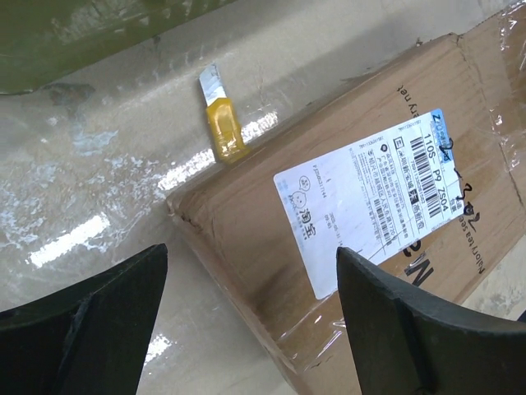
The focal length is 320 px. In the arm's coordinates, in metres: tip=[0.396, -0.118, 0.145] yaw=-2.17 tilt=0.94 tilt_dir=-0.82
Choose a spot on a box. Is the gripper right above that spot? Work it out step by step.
Box: pixel (231, 217)
Where the gripper would land: (242, 250)
Error right in the picture: about -0.006 m
Error up in the picture: about 0.016 m
Picture right, in the arm's axes = (cos(yaw), sin(yaw)) = (cos(-2.17), sin(-2.17)) = (-0.564, -0.826)
Picture up, in the arm's axes = (-sin(yaw), cos(yaw)) = (0.826, -0.564)
Move = error right * picture right + error up * picture up = -0.006 * (-0.564, -0.826) + 0.016 * (0.826, -0.564) = (0.017, -0.004) m
Goal = tip + move = (0.396, -0.118) + (0.017, -0.004) = (0.413, -0.122) m
Length of the move = sqrt(0.017^2 + (-0.004)^2) = 0.017 m
Lined up (within 0.02 m)? 0.017 < 0.02, so yes
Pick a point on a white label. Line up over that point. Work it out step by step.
White label: pixel (376, 193)
Where the gripper would land: (242, 250)
Error right in the picture: about 0.084 m
Error up in the picture: about 0.031 m
Picture right, in the arm's axes = (cos(yaw), sin(yaw)) = (cos(-2.17), sin(-2.17)) = (-0.564, -0.826)
Picture up, in the arm's axes = (-sin(yaw), cos(yaw)) = (0.826, -0.564)
Move = error right * picture right + error up * picture up = 0.084 * (-0.564, -0.826) + 0.031 * (0.826, -0.564) = (-0.022, -0.087) m
Goal = tip + move = (0.396, -0.118) + (-0.022, -0.087) = (0.374, -0.205) m
Length of the move = sqrt((-0.022)^2 + (-0.087)^2) = 0.090 m
Lined up already (within 0.02 m)? 0.090 >= 0.02, so no
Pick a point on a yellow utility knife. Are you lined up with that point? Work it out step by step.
Yellow utility knife: pixel (231, 148)
Where the gripper would land: (242, 250)
Error right in the picture: about 0.012 m (measured parallel to the ground, though from here the point appears left of the landing spot)
Error up in the picture: about 0.076 m
Picture right, in the arm's axes = (cos(yaw), sin(yaw)) = (cos(-2.17), sin(-2.17)) = (-0.564, -0.826)
Picture up, in the arm's axes = (-sin(yaw), cos(yaw)) = (0.826, -0.564)
Move = error right * picture right + error up * picture up = 0.012 * (-0.564, -0.826) + 0.076 * (0.826, -0.564) = (0.056, -0.053) m
Goal = tip + move = (0.396, -0.118) + (0.056, -0.053) = (0.452, -0.171) m
Length of the move = sqrt(0.056^2 + (-0.053)^2) = 0.077 m
Lined up (within 0.02 m)? 0.077 >= 0.02, so no
